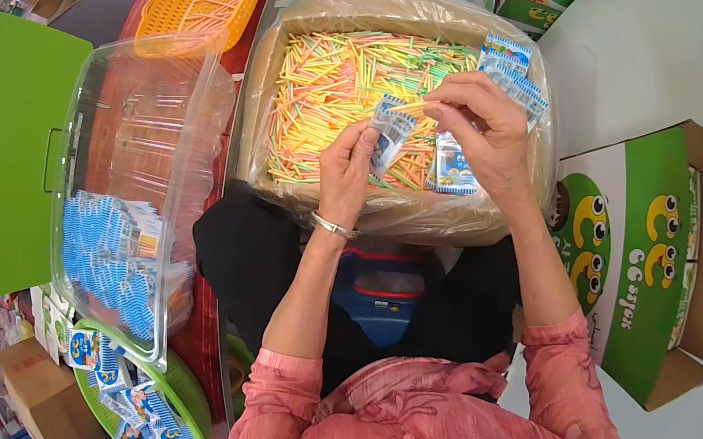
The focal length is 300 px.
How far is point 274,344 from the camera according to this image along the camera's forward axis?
0.322 m

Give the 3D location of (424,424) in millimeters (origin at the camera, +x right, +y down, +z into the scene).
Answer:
(67, 191, 226)

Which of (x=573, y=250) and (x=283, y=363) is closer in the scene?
(x=283, y=363)

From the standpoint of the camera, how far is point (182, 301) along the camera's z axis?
39.3cm

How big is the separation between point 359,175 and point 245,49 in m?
0.293

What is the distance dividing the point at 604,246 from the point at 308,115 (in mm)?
473

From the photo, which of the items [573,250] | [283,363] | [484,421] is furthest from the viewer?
[573,250]

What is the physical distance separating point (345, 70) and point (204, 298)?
429 mm

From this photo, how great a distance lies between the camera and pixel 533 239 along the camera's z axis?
0.260m

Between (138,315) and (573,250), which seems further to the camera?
(573,250)

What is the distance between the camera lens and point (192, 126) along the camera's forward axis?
0.292 m

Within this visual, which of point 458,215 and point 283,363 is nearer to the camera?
point 283,363

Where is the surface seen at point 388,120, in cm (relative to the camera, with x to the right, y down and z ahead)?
(3.7, -10.1, 29.3)

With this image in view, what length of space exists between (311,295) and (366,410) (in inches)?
6.33

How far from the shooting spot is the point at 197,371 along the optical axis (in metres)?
0.452

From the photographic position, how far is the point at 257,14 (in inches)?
15.23

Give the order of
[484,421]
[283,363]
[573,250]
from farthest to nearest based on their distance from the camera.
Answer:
[573,250], [283,363], [484,421]

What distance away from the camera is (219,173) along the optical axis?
41.9 cm

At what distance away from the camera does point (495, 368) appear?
0.410 metres

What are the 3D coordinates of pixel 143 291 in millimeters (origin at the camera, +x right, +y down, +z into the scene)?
(-290, 95, 333)

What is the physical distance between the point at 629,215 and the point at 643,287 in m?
0.089

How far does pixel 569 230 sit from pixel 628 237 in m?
0.152

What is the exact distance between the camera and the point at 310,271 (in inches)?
12.74
